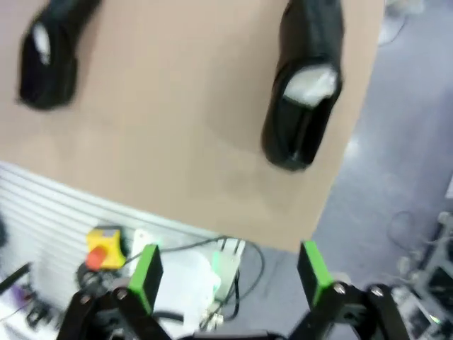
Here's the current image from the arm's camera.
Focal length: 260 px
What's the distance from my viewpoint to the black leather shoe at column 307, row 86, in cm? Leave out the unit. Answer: 25.8
